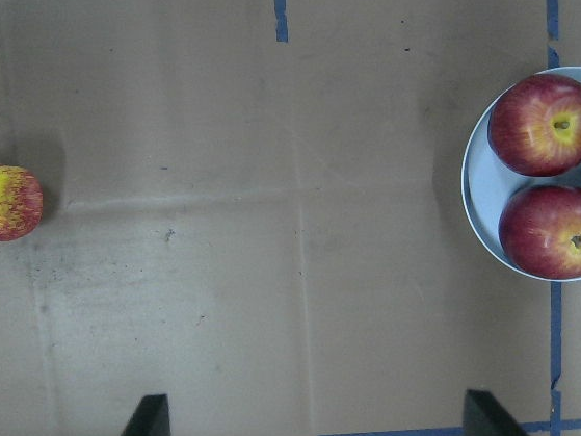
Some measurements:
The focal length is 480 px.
Quick one: depth of point column 227, row 236? -> Estimated at 0.446 metres.
From the camera, how far is point column 49, row 355? -> That's 0.453 metres.
what is distance of point column 484, row 51 to the camera -> Roughly 0.434 metres from the viewpoint.
What's the depth to point column 17, row 20? -> Roughly 0.423 metres from the viewpoint.
How far back from the lens is point column 305, row 420? -> 0.464 metres, roughly.
Please determine how far apart point column 305, row 420 and point column 484, row 51 are. -> Best guess: 0.379 metres.
Estimate the distance from the camera to point column 365, row 133. -> Close to 0.439 metres.
